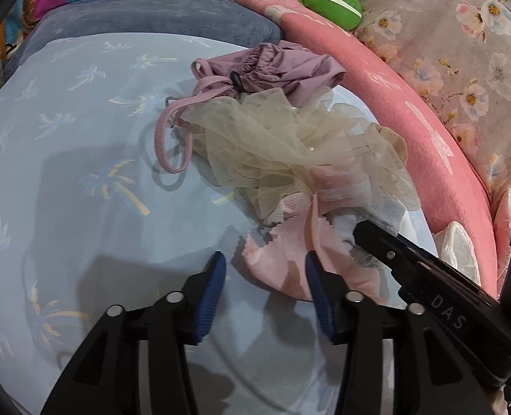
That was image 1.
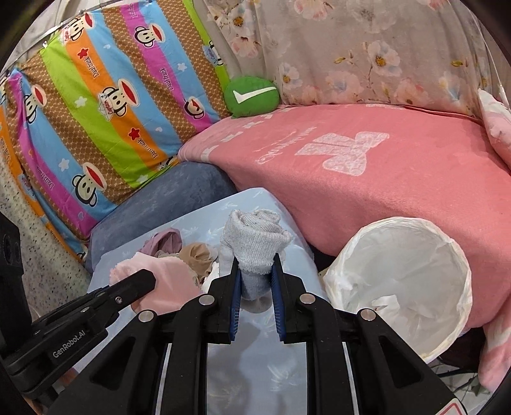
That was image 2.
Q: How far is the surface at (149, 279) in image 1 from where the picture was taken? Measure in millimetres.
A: 105
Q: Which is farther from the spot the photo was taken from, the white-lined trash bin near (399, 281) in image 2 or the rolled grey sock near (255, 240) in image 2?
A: white-lined trash bin
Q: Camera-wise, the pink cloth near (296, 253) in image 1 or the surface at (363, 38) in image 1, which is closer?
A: pink cloth near (296, 253) in image 1
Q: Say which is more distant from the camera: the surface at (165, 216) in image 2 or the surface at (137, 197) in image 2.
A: surface at (137, 197) in image 2
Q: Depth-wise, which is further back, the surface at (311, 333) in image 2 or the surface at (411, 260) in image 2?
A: surface at (411, 260) in image 2
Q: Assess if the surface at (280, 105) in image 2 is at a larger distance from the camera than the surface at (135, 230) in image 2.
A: Yes.
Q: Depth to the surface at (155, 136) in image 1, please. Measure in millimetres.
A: 102
